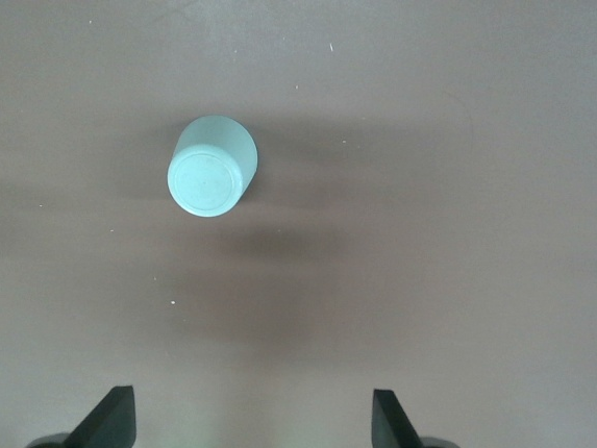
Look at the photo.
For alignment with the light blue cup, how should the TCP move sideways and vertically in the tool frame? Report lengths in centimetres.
Shift it 3.8cm left and 11.3cm up.
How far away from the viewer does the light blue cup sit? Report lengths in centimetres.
29.1cm, roughly.
